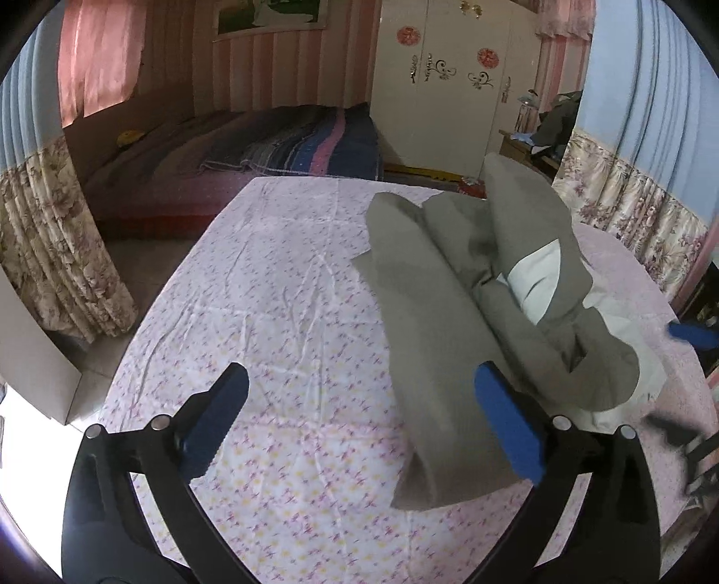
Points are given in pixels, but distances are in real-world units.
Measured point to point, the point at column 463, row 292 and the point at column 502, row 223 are 10.3 cm apart.
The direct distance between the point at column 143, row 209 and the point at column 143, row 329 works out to 163.8 cm.
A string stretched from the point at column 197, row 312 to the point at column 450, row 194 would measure 32.4 cm.
